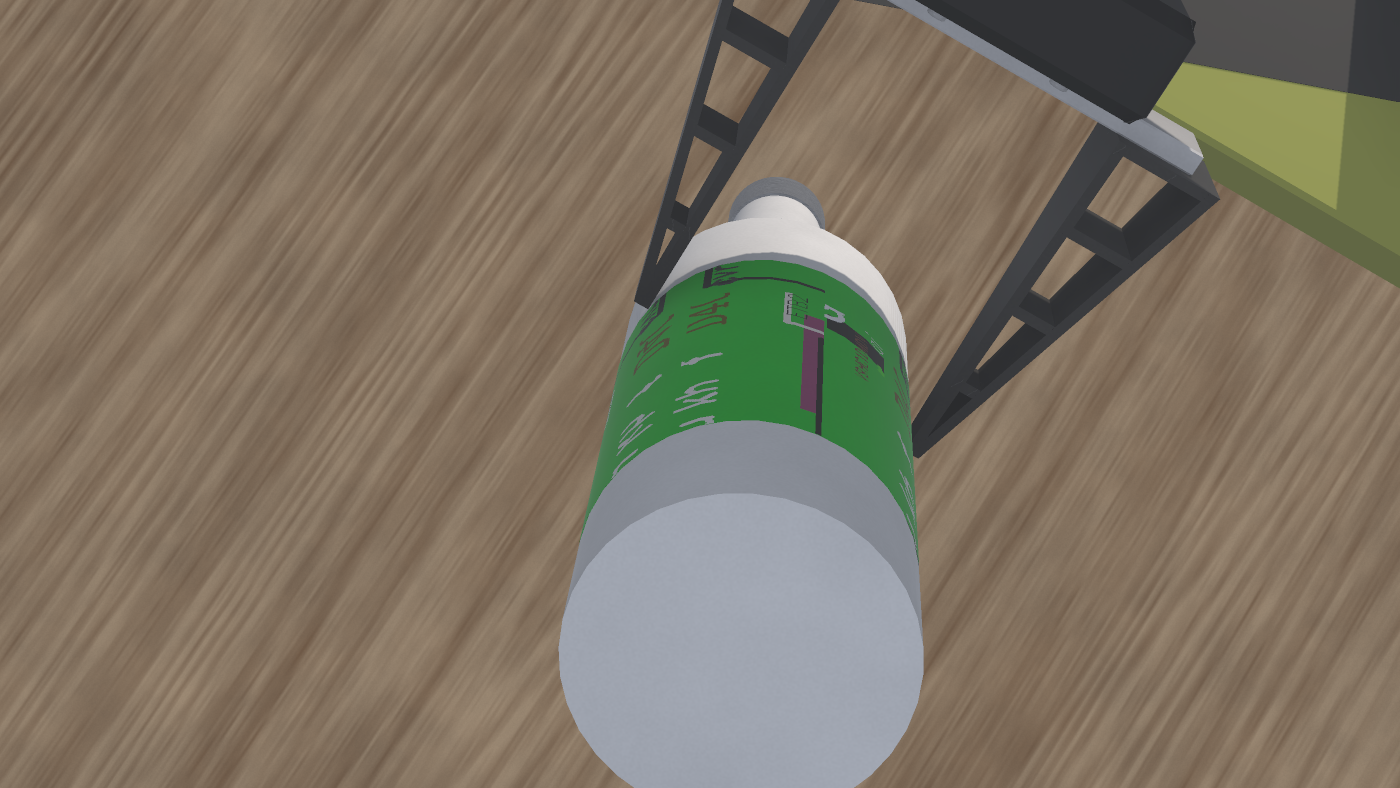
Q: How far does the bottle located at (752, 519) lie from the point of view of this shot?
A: 0.56 metres.
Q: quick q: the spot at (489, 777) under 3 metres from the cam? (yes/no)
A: Yes.
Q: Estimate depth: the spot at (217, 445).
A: 1.60 metres.
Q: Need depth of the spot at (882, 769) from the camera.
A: 1.55 metres.
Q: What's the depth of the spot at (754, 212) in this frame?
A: 0.81 metres.
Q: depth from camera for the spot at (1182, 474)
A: 1.59 metres.
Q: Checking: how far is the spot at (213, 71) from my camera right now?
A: 1.65 metres.
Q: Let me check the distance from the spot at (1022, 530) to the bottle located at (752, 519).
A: 1.04 metres.
